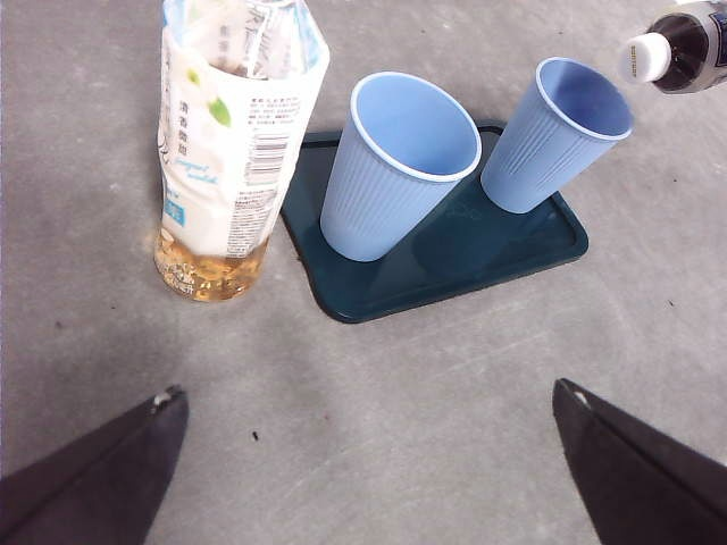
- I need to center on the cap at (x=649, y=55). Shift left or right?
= right
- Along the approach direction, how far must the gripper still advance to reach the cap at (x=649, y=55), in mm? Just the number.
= 321
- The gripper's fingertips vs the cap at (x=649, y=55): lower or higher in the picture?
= lower
